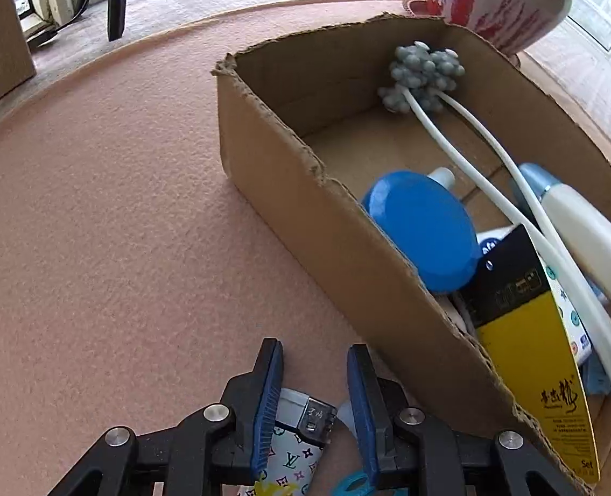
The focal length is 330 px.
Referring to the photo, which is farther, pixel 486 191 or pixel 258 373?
pixel 486 191

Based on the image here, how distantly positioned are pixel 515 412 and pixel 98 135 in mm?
227

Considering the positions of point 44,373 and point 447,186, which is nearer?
point 44,373

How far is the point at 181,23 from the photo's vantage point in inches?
9.13

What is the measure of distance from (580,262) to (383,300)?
11.2 cm

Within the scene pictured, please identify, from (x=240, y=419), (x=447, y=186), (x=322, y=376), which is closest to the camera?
(x=240, y=419)

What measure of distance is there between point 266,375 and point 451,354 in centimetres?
5.4

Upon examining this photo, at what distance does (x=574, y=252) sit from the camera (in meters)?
0.120

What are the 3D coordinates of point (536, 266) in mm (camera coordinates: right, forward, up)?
(73, 86, -5)

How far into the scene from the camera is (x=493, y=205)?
0.566 feet

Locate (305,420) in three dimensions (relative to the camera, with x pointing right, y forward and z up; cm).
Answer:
(0.0, 10.4, -6.0)

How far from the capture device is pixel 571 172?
0.154 metres

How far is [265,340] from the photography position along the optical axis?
0.117m

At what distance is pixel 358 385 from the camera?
0.092 metres

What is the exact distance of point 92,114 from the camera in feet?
0.548

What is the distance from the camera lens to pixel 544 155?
0.165 m

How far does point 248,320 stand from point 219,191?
0.064 metres
